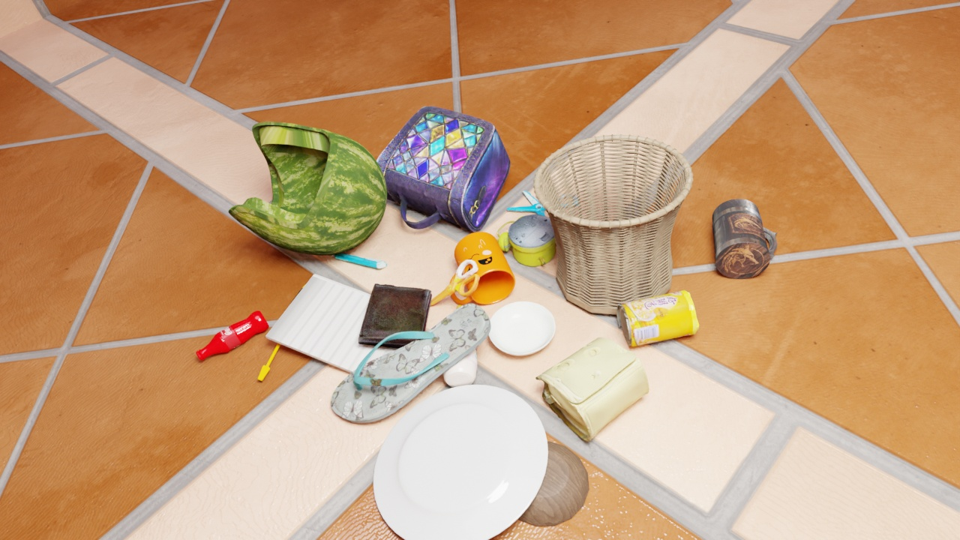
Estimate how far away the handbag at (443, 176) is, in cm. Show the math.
Endpoints: (377, 161), (509, 161)
Real span ≈ 24.5 cm
Span in pixels = 509 - 377 = 132 px
Focal length ≈ 690 px
Distance from the camera = focal length · real span / span in pixels = 690 · 24.5 / 132 = 128.1 cm
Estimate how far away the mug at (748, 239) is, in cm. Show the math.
Endpoints: (744, 199), (744, 278)
Real span ≈ 12.8 cm
Span in pixels = 278 - 199 = 79 px
Distance from the camera = focal length · real span / span in pixels = 690 · 12.8 / 79 = 111.8 cm
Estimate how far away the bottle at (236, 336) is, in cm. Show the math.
Endpoints: (197, 357), (265, 318)
Real span ≈ 13.0 cm
Span in pixels = √((265 - 197)² + (357 - 318)²) = 78 px
Distance from the camera = focal length · real span / span in pixels = 690 · 13.0 / 78 = 115.0 cm
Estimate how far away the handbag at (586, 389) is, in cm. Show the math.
Endpoints: (558, 416), (633, 353)
Real span ≈ 13.5 cm
Span in pixels = √((633 - 558)² + (416 - 353)²) = 98 px
Distance from the camera = focal length · real span / span in pixels = 690 · 13.5 / 98 = 95.1 cm
